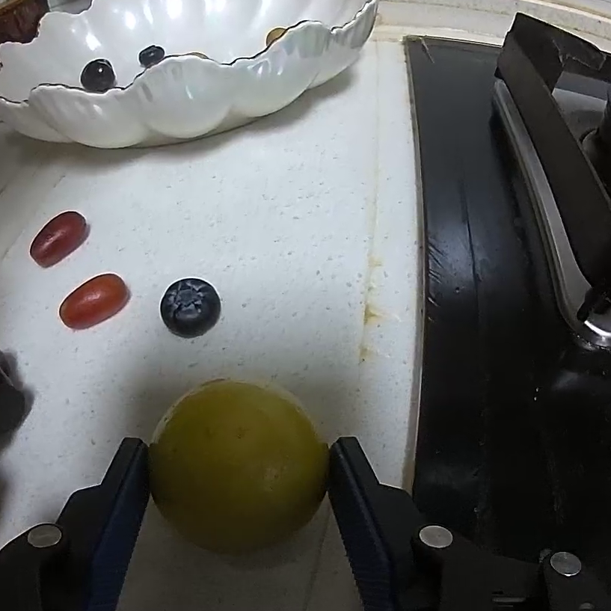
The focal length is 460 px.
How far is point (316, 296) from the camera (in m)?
0.17
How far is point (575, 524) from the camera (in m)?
0.10
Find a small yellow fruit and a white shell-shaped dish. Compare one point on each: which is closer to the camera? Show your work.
Small yellow fruit: at (238, 462), depth ≈ 10.0 cm
White shell-shaped dish: at (221, 13), depth ≈ 34.9 cm
Comparison: 10.0 < 34.9
Closer: small yellow fruit
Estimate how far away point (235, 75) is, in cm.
18.9
